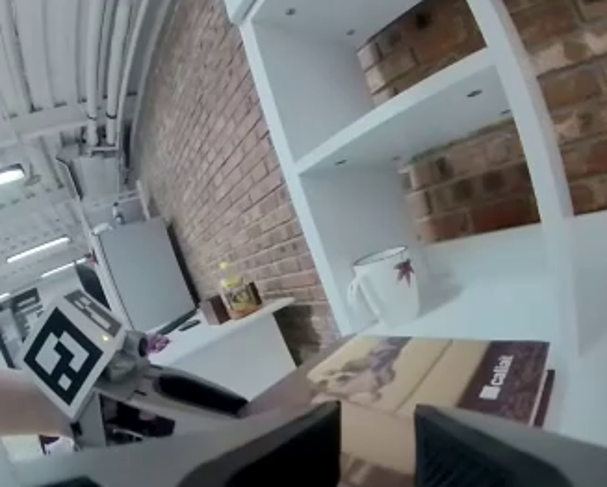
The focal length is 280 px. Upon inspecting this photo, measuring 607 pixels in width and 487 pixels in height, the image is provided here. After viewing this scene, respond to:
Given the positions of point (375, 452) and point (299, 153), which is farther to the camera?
point (299, 153)

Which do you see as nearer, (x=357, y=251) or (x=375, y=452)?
(x=375, y=452)

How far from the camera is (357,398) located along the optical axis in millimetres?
199

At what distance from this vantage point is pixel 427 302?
38.4cm

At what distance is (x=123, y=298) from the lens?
1.923 m

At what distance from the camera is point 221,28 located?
39.39 inches

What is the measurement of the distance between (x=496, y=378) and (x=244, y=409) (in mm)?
226

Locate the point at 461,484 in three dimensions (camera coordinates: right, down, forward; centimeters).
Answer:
(4.5, 7.5, 6.0)

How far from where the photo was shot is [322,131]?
40.0 centimetres

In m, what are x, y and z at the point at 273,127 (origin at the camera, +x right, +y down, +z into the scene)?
(-0.043, -0.155, 0.377)

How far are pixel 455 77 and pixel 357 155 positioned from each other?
0.563 feet

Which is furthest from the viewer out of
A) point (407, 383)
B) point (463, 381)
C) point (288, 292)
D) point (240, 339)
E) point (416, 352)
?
point (288, 292)

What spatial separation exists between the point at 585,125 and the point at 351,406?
50.4 centimetres

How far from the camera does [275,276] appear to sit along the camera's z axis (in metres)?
1.170

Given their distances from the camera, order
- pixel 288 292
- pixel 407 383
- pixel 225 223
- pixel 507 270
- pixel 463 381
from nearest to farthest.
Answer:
pixel 463 381
pixel 407 383
pixel 507 270
pixel 288 292
pixel 225 223

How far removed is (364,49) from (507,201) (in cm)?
45.2

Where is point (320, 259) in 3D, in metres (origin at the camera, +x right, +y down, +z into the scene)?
(0.021, 0.021, 0.376)

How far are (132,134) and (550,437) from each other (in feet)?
11.744

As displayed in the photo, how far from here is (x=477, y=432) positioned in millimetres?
65

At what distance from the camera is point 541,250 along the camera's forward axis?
0.320 meters

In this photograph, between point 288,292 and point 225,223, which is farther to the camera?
point 225,223

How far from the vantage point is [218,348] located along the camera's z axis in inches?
33.71

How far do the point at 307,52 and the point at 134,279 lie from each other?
2.077 metres
